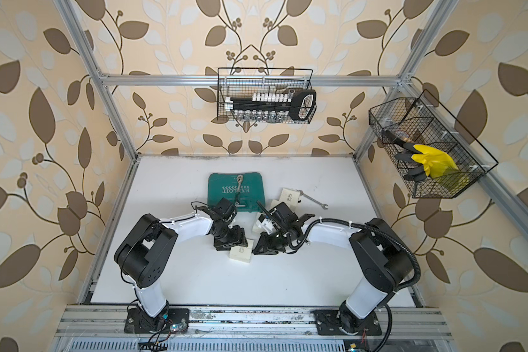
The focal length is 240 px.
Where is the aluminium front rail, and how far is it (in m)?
(75, 323), 0.759 m
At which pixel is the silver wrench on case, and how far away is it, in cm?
(239, 178), 104.8 cm
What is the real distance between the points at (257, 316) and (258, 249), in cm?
21.7
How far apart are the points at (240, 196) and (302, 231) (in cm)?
37.9
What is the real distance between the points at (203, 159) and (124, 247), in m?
0.77
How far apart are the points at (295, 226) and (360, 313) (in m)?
0.27
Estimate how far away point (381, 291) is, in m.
0.48
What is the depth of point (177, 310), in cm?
76.3
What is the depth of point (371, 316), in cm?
75.5
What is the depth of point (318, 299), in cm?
80.7
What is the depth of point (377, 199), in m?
1.11
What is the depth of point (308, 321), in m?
0.76
